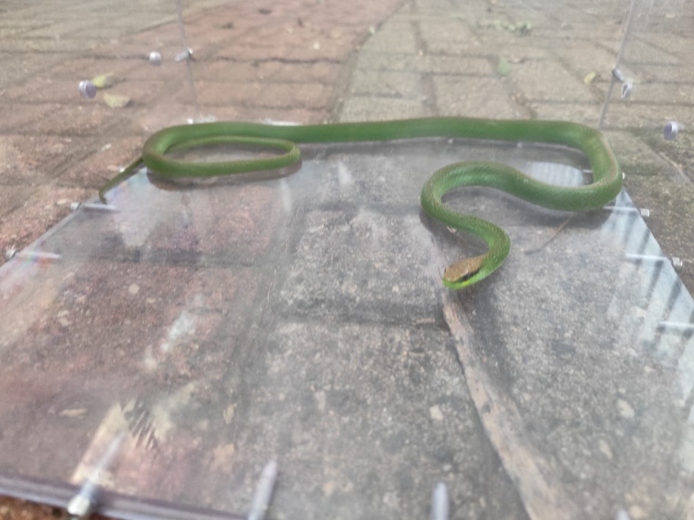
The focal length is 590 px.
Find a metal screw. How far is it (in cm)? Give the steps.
Pixel: (30, 255)
Opposite edges: (5, 254), (59, 257)
Apparent span = √((59 − 5)² + (257 − 254)²) = 54 px
Real span ≈ 4.0 cm
Distance from the camera = focal length × real span ÷ apparent span = 590 × 4.0 ÷ 54 = 43.7 cm
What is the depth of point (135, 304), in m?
0.389
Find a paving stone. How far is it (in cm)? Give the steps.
Pixel: (424, 63)
Opposite edges: (357, 60), (492, 67)
Apparent span = √((492 − 357)² + (67 − 60)²) = 135 px
Real span ≈ 17.8 cm
Distance from the camera = focal length × real span ÷ apparent span = 590 × 17.8 ÷ 135 = 77.8 cm
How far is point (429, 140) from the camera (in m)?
0.598
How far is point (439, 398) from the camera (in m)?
0.327
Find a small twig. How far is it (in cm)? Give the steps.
Pixel: (550, 238)
Opposite edges: (525, 254), (572, 217)
Apparent span = √((572 − 525)² + (254 − 217)²) = 60 px
Real span ≈ 4.7 cm
Distance from the camera = focal length × real span ÷ apparent span = 590 × 4.7 ÷ 60 = 46.2 cm
